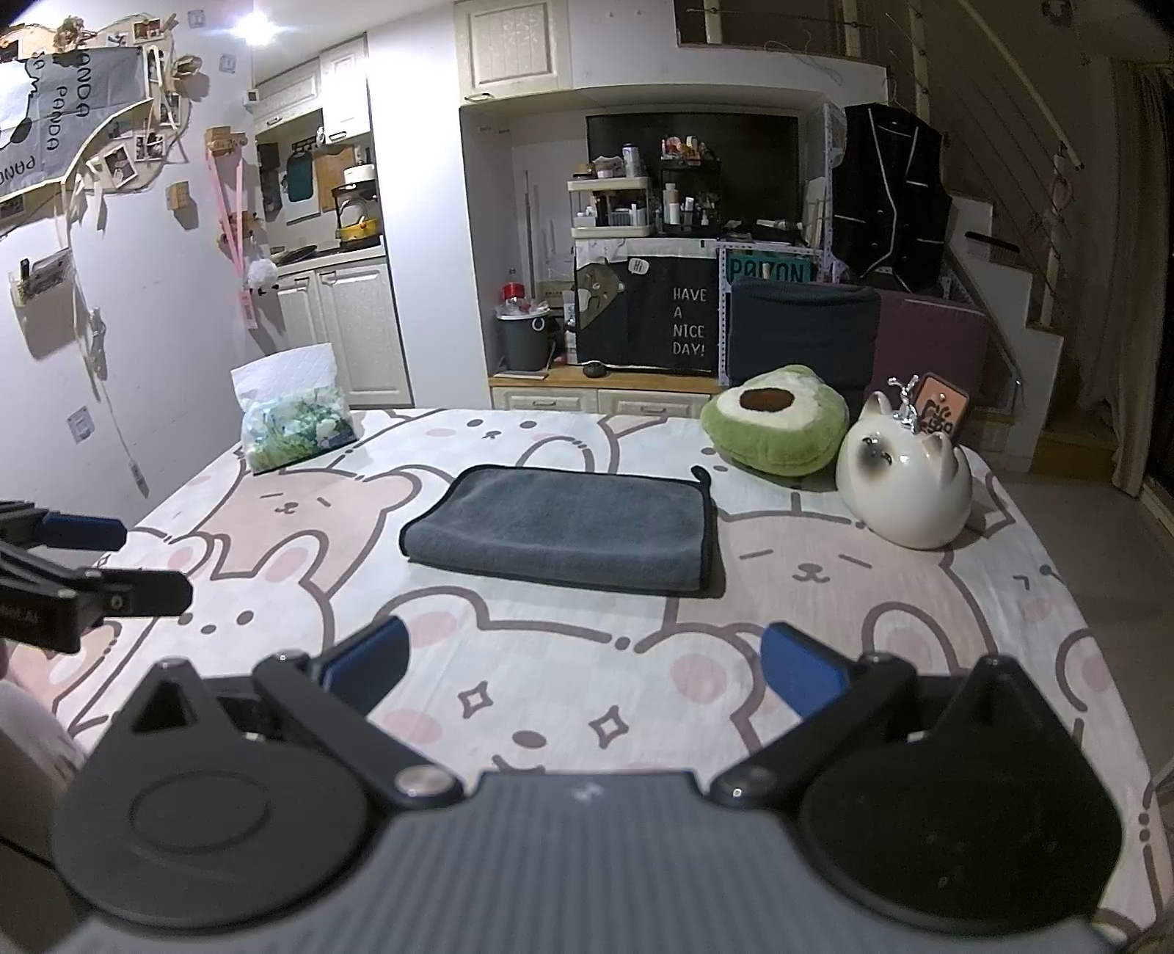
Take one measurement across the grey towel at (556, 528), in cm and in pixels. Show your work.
True span ≈ 29.9 cm
Endpoints: (404, 527), (711, 530)
Span in the image = sqrt((711 - 404)^2 + (530 - 527)^2) = 307 px
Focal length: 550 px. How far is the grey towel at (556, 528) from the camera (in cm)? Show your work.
Depth = focal length * true span / span in the image = 550 * 29.9 / 307 = 53.6 cm
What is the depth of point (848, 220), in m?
1.64
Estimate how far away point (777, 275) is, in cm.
190.7
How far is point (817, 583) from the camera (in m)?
0.46
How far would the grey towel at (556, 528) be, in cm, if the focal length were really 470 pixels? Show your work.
Depth = focal length * true span / span in the image = 470 * 29.9 / 307 = 45.8 cm
